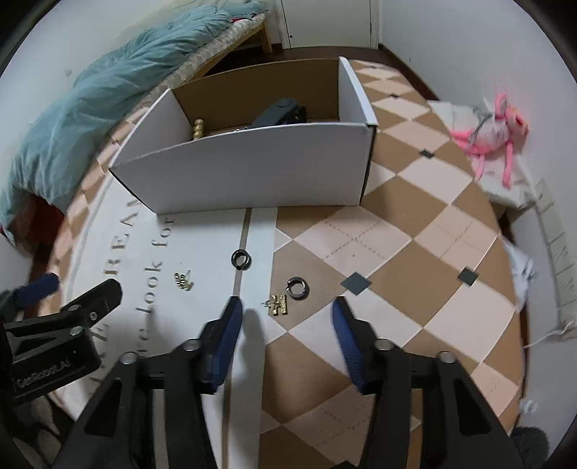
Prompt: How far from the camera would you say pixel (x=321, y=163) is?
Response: About 11.7 centimeters

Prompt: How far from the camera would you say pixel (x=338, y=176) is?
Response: About 12.5 centimeters

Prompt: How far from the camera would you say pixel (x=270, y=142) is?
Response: About 10.4 centimeters

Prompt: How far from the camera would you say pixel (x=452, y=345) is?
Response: About 9.6 centimeters

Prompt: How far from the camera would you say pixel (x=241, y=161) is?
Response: About 11.7 centimeters

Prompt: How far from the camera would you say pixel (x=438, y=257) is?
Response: About 12.4 centimeters

